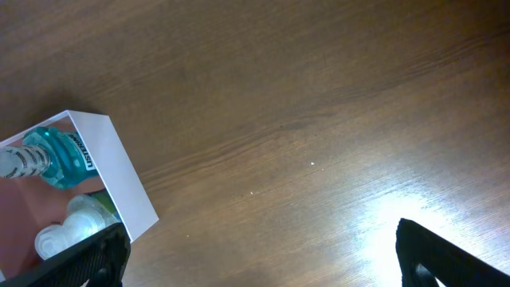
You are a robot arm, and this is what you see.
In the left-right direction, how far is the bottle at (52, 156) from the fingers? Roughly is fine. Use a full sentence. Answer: I need to move sideways to line up with the bottle at (52, 156), and the move is 225 mm left.
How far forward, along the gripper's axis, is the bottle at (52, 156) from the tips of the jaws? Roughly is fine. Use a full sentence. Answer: The fingertips would come level with the bottle at (52, 156) after a forward move of 180 mm.
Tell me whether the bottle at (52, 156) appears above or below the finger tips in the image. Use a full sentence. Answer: In the image, the bottle at (52, 156) is above the finger tips.
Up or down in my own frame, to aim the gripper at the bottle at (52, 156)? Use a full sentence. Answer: In the gripper's own frame, pointing straight at the bottle at (52, 156) requires the gripper to move down.
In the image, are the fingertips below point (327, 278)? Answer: No.
